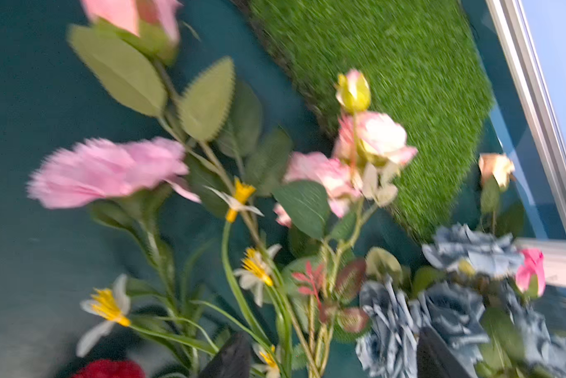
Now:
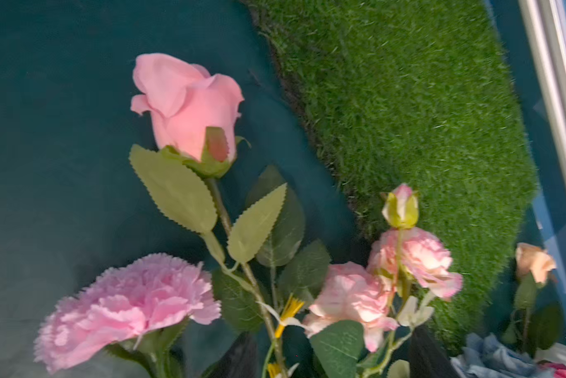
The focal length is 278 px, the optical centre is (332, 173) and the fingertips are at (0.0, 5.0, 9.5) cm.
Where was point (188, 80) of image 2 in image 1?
out of view
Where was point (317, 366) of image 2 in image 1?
[293, 246]
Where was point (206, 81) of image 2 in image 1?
out of view
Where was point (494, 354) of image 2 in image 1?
[459, 233]
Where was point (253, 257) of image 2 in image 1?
[212, 138]
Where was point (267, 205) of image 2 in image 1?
[216, 83]
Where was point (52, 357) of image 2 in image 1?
[46, 193]
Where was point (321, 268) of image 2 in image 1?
[284, 154]
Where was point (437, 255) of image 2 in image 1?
[393, 128]
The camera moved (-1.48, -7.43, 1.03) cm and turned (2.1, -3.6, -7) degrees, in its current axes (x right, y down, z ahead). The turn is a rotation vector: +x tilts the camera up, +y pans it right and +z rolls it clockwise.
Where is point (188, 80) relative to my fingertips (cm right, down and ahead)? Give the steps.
Same point in image 1: out of view, so can't triangulate
Estimated depth ~ 14.9 cm
Right of the camera ~ -7.7 cm
Down from the camera ~ -4.7 cm
Offset = (right, down, depth) - fingertips = (-7.7, -4.7, 14.9) - (0.0, 5.0, 9.5) = (-7.7, -9.7, 5.4) cm
Between the fingers? no
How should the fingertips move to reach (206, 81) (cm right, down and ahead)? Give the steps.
Same point in image 1: out of view, so can't triangulate
Estimated depth ~ 15.1 cm
Right of the camera ~ -6.9 cm
Down from the camera ~ -4.7 cm
Offset = (right, down, depth) - fingertips = (-6.9, -4.7, 15.1) - (0.0, 5.0, 9.5) = (-6.9, -9.7, 5.6) cm
Between the fingers? no
